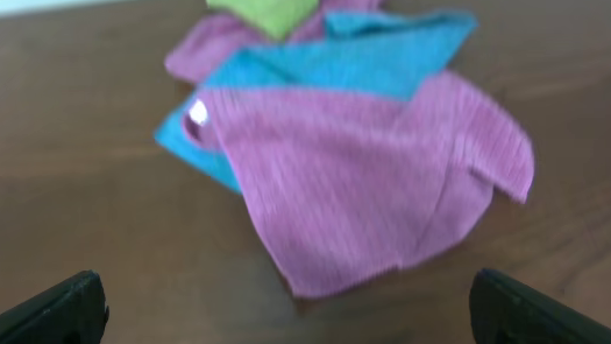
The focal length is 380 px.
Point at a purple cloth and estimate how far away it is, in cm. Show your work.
Location: (369, 172)
Opposite edges: (243, 194), (532, 174)
Size in the image = √((532 - 243)² + (194 - 174)²) = 290 px
Physical size ≈ 21.4 cm
Depth = focal length · physical size / size in the image = 380 · 21.4 / 290 = 28.0 cm
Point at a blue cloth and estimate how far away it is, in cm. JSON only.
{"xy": [382, 50], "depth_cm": 34.6}
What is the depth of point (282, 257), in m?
0.25
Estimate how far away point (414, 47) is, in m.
0.34
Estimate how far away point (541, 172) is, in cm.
29.7
